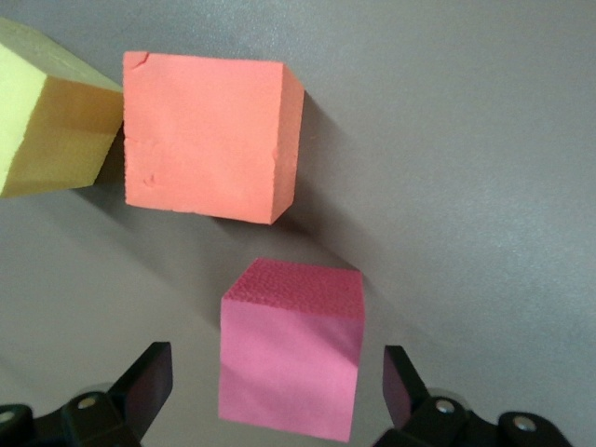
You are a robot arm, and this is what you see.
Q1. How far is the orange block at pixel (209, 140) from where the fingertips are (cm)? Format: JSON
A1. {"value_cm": 10.2}

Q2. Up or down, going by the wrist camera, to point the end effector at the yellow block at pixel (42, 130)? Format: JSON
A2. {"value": "up"}

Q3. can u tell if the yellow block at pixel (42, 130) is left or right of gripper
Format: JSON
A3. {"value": "left"}

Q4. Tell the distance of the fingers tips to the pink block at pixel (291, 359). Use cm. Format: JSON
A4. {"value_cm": 1.7}

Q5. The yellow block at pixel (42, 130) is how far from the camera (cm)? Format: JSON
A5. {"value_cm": 15.4}

